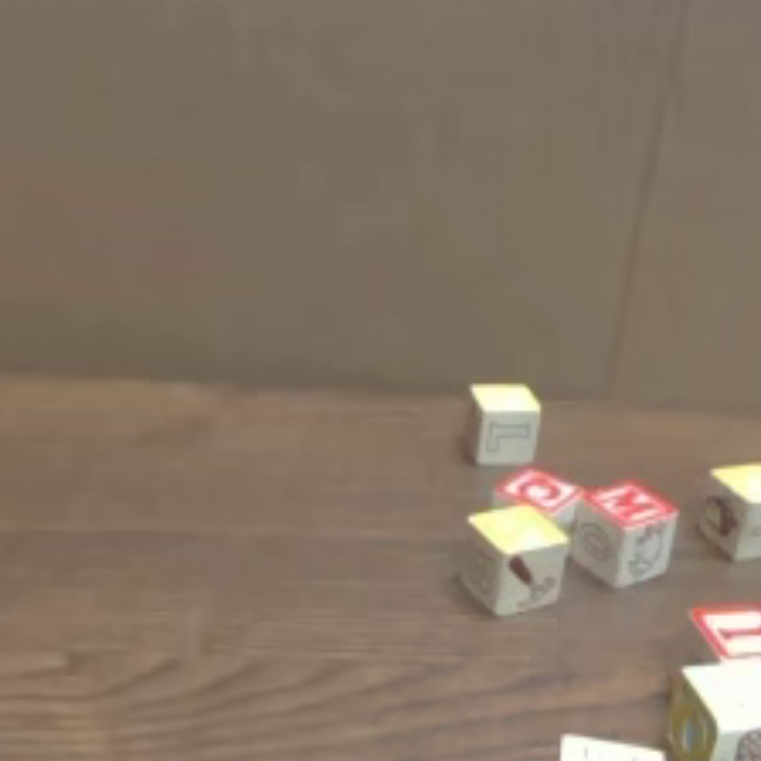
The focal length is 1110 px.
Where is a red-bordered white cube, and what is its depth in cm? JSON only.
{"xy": [626, 514], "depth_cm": 44.7}
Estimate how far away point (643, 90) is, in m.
0.550
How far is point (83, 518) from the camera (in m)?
0.480
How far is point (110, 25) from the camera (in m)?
0.538
